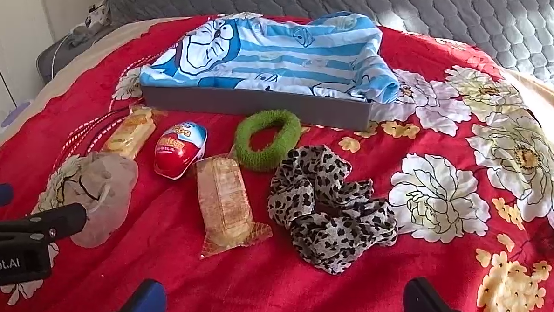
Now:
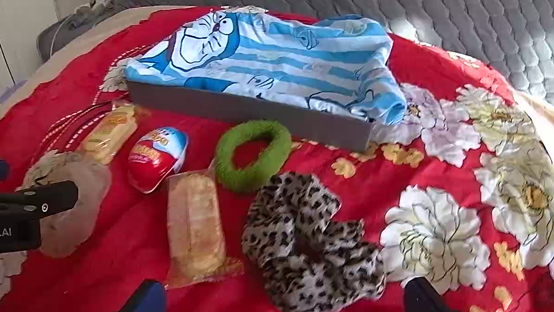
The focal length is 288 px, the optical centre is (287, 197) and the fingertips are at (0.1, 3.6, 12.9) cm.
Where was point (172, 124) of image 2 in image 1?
[190, 120]
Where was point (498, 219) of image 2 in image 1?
[493, 177]
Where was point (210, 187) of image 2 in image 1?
[235, 166]
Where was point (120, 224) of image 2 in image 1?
[152, 209]
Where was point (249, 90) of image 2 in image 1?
[259, 84]
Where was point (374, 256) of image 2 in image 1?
[385, 207]
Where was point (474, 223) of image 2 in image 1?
[472, 182]
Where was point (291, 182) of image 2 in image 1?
[306, 154]
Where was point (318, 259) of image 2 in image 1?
[337, 213]
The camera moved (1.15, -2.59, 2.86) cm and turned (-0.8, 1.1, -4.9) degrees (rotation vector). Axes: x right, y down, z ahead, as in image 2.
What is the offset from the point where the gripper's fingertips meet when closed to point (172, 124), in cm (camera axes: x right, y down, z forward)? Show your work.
In image 1: (190, 120)
Lens distortion: too large to triangulate
Estimated depth: about 29.6 cm
Right of the camera: about -13.0 cm
Down from the camera: about -8.2 cm
Offset = (right, down, depth) - fingertips = (-13.0, -8.2, 29.6) - (0.1, 3.6, 12.9) = (-13.1, -11.8, 16.7) cm
Would closing now pinch that exact spot? no
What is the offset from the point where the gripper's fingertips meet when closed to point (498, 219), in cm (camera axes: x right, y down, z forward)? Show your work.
In image 1: (493, 177)
Lens distortion: too large to triangulate
Estimated depth: about 20.9 cm
Right of the camera: about 19.1 cm
Down from the camera: about 2.0 cm
Offset = (right, down, depth) - fingertips = (19.1, 2.0, 20.9) - (0.1, 3.6, 12.9) = (19.0, -1.6, 8.0) cm
Would closing now pinch that exact spot? no
